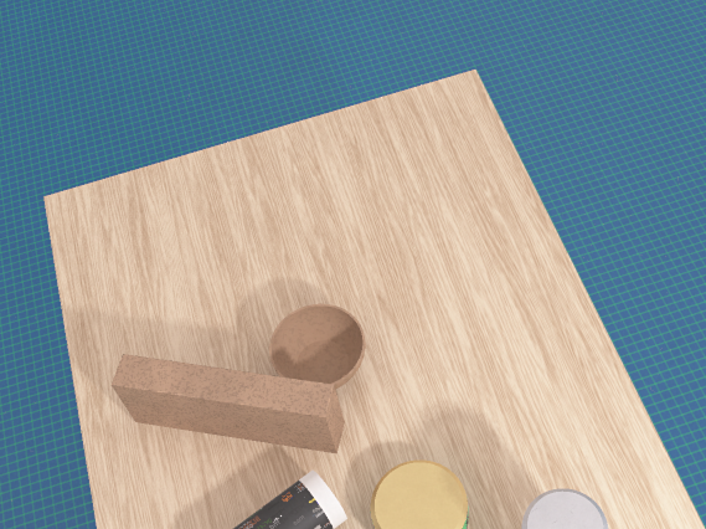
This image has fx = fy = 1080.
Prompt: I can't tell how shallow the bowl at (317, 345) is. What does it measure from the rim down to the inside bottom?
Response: about 3.6 cm

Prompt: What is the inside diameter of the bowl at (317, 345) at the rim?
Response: about 8.7 cm

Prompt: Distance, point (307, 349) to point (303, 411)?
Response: about 12.6 cm

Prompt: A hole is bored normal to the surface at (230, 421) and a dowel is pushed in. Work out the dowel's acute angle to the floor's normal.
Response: about 90°

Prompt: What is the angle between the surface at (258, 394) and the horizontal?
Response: about 0°

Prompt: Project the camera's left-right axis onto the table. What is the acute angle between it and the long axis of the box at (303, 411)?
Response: about 13°

